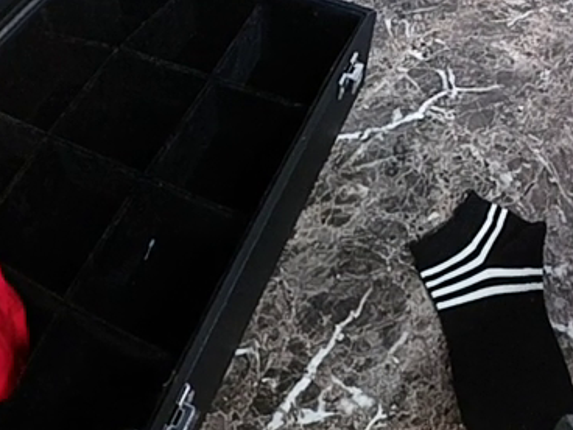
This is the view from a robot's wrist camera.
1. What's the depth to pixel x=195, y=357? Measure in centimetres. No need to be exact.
23 cm
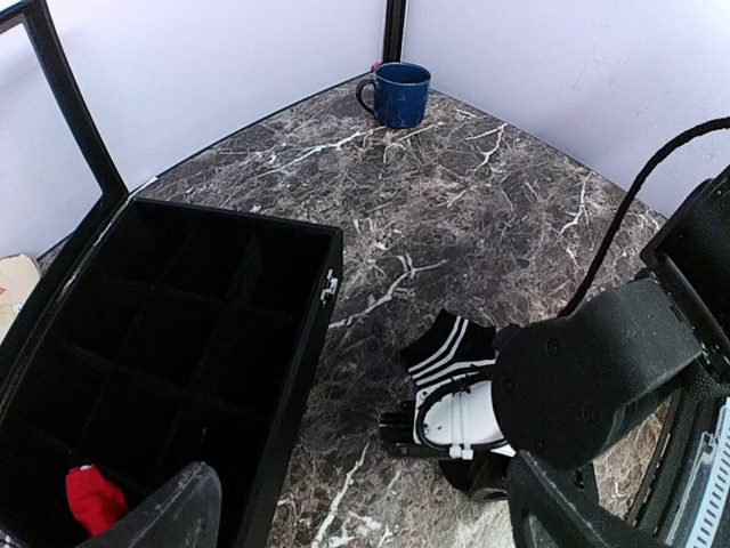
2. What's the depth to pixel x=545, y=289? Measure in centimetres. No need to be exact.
41 cm
